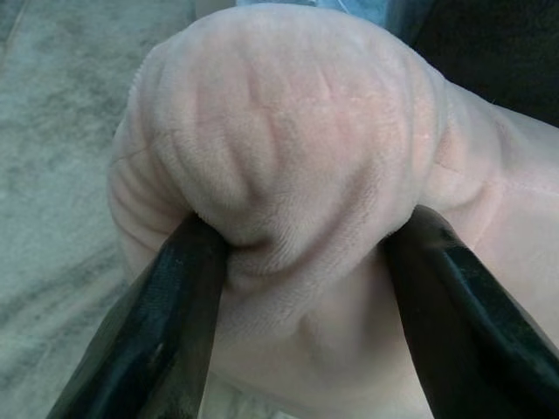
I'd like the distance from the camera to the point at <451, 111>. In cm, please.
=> 10.0 centimeters.
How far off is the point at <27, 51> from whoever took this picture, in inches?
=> 15.9 inches.
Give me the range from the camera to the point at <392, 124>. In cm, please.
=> 6.9 centimeters.
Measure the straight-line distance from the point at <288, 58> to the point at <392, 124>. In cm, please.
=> 2.4 centimeters.
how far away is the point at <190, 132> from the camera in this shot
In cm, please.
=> 7.0 centimeters.
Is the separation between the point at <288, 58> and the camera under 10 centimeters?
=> Yes.
